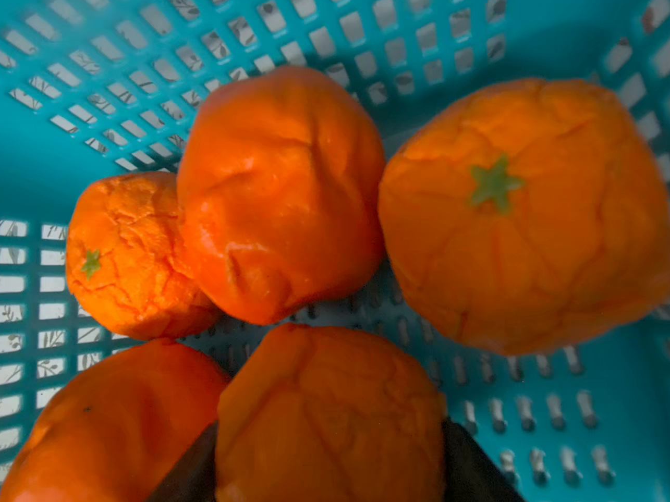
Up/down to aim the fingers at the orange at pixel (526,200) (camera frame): up
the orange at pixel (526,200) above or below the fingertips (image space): above
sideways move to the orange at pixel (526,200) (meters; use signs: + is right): +0.04
